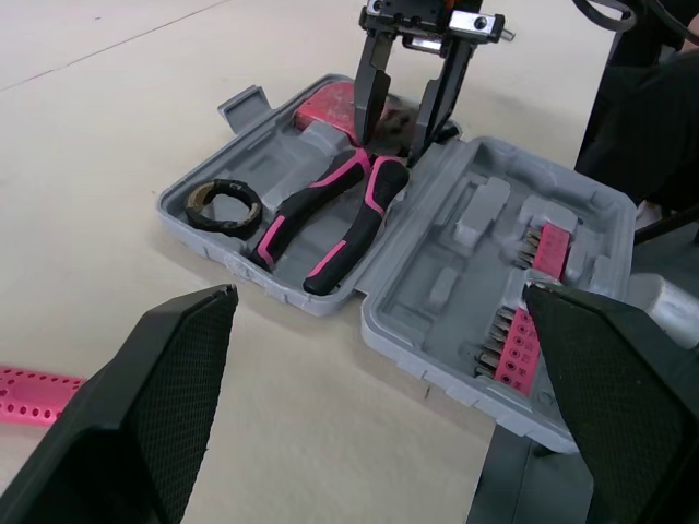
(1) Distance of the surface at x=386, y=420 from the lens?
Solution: 0.194 metres, roughly.
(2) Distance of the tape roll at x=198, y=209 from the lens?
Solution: 0.245 metres, roughly.
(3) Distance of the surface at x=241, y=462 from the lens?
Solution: 0.177 metres, roughly.
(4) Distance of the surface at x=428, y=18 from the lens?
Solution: 0.229 metres, roughly.
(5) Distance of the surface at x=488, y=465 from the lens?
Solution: 0.190 metres, roughly.
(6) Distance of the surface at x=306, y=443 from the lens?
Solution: 0.184 metres, roughly.
